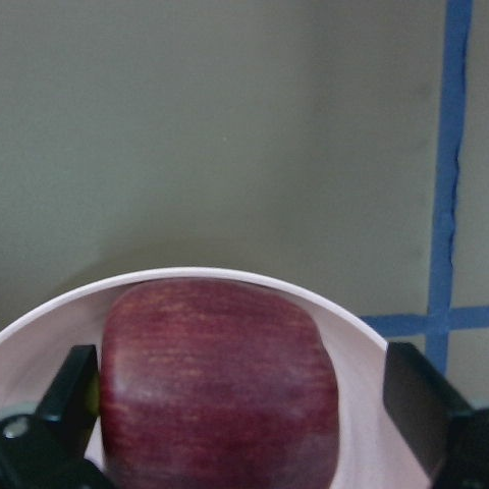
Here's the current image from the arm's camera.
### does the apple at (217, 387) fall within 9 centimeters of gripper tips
yes

